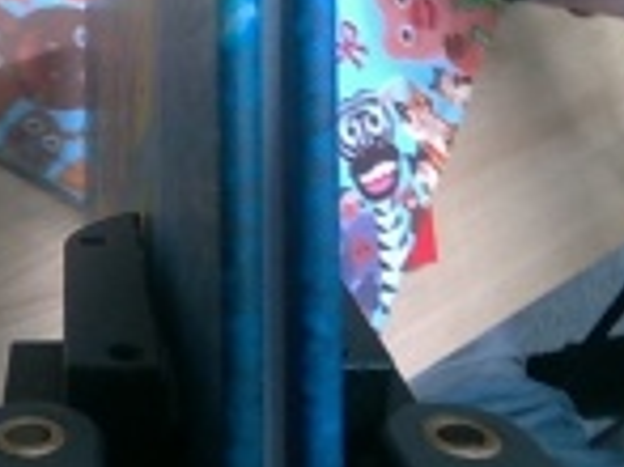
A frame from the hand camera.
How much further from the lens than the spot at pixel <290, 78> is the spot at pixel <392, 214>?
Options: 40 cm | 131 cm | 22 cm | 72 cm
40 cm
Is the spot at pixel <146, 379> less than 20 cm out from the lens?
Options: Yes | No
Yes
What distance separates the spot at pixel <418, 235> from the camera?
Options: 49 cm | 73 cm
49 cm
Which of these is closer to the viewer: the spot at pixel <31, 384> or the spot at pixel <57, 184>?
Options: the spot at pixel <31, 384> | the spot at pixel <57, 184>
the spot at pixel <31, 384>
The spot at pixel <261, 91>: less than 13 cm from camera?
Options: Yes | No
Yes
